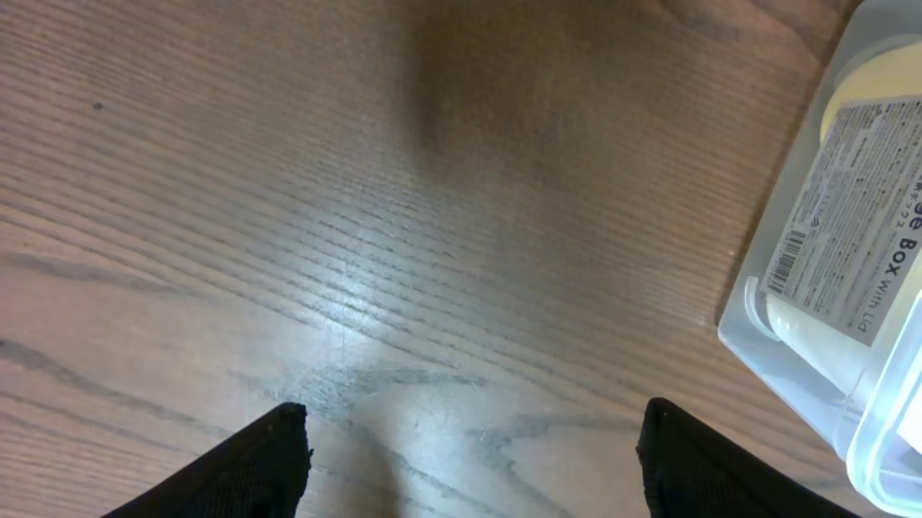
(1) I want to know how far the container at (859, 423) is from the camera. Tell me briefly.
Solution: Approximately 14.5 cm.
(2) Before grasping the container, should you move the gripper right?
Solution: yes
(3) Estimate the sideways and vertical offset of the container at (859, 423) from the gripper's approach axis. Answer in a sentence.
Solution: It's 12.4 cm to the right and 3.6 cm down in the gripper's frame.
